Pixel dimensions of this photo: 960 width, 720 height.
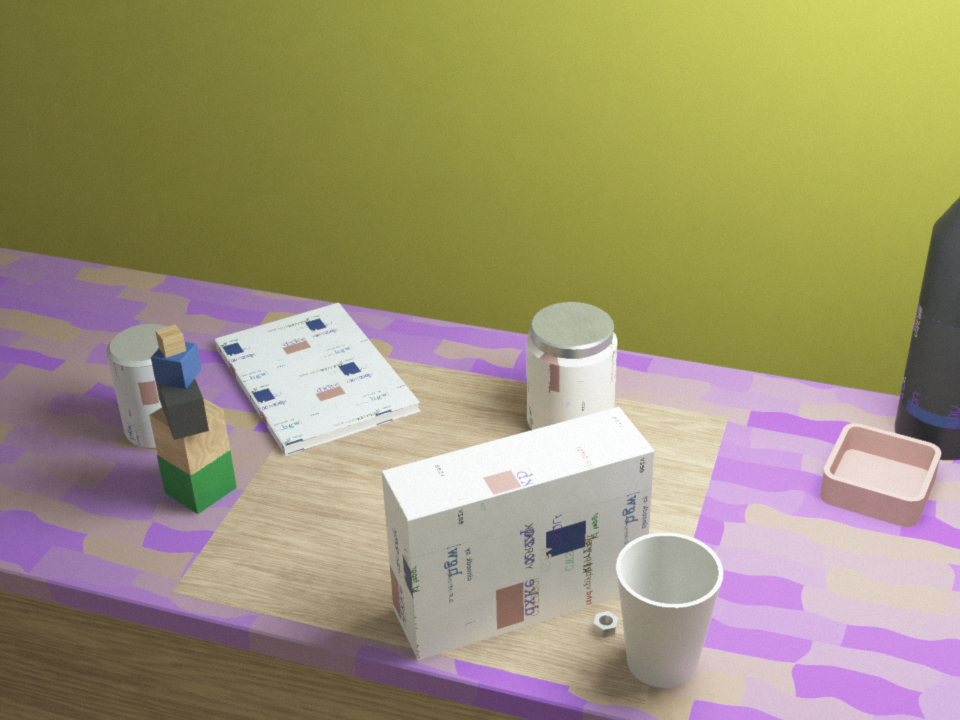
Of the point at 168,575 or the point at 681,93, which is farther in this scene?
the point at 681,93

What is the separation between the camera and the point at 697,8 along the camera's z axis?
4.942ft

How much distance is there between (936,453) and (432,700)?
0.91 m

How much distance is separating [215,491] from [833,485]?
59.1 cm

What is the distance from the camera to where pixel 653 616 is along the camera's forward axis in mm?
1046

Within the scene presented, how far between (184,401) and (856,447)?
2.158 feet

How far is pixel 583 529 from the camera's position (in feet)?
3.69

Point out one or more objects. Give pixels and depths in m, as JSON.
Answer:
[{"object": "book", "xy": [315, 378], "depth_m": 1.450}, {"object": "cube", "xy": [192, 446], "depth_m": 1.252}]

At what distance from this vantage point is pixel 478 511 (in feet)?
3.50

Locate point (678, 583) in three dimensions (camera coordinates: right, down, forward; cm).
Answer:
(16.5, 18.6, 111.8)

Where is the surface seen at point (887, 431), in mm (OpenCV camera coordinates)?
(401, 70, 1320)

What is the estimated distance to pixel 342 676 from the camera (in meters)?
1.97

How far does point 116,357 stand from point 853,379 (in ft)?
3.02

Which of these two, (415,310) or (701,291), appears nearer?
(701,291)

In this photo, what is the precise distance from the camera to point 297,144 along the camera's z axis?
178.4 centimetres

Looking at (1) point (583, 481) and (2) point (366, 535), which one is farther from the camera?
(2) point (366, 535)

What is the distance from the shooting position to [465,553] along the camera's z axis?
1.09 m

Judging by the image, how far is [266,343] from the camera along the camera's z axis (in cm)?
150.7
